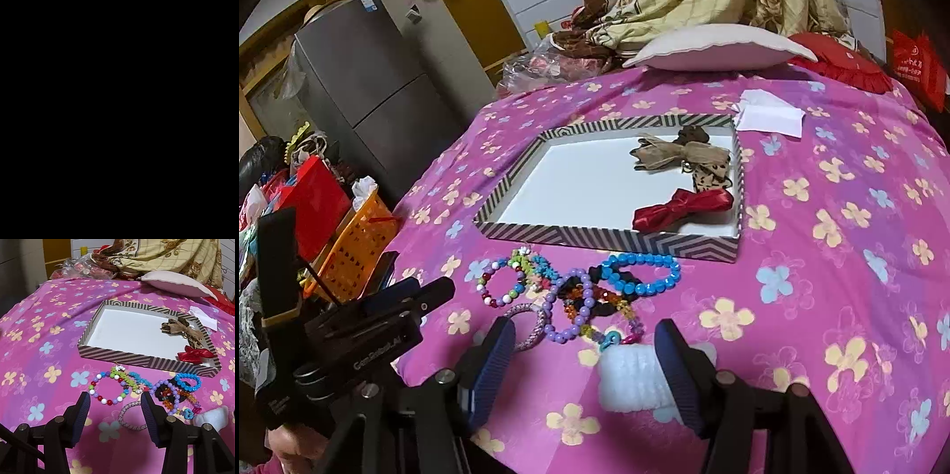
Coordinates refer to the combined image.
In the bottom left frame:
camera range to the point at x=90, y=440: 16.6 cm
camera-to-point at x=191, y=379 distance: 25.1 cm
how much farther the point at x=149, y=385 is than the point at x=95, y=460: 8.3 cm
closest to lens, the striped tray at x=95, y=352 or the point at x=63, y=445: The point at x=63, y=445
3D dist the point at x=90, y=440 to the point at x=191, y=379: 23.9 cm
